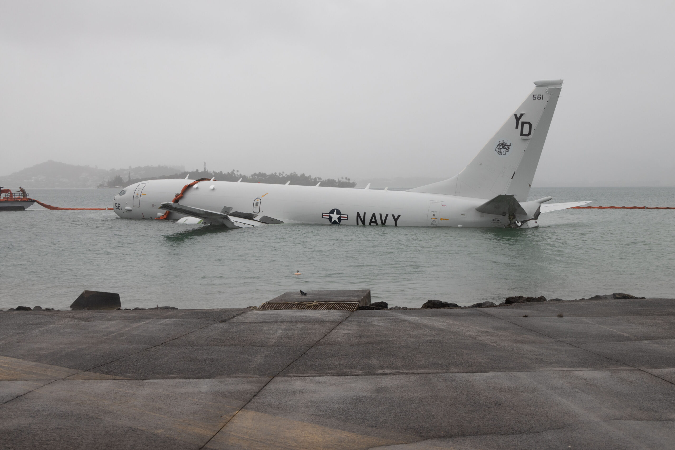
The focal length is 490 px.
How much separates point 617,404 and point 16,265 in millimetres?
25425

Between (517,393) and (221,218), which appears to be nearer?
(517,393)

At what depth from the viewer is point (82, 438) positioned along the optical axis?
3992 mm

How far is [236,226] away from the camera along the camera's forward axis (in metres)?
36.8

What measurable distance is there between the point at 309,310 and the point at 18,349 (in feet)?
17.0

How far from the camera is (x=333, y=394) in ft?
16.4

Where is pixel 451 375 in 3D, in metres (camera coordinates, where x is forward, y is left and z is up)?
(5.56, -1.29, -1.70)

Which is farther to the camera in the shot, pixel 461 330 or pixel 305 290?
pixel 305 290

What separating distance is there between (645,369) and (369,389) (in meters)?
3.24

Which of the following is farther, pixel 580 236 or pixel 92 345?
pixel 580 236

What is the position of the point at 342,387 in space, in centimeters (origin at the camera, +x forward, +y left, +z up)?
(519, -5, -172)

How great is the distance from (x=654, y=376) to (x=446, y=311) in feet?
15.9

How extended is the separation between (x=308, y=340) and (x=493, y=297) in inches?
385

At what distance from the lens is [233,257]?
2447 centimetres

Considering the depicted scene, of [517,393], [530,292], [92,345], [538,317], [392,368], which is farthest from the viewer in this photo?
[530,292]

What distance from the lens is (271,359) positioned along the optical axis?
20.8 feet

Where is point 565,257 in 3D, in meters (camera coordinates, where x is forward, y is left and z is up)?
(24.62, -11.47, -1.62)

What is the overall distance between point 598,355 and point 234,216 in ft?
111

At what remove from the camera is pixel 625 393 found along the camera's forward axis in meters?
4.86

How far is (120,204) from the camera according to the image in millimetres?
44031

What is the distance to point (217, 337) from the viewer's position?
756cm

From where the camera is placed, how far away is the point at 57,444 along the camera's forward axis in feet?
12.7

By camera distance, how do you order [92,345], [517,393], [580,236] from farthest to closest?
1. [580,236]
2. [92,345]
3. [517,393]
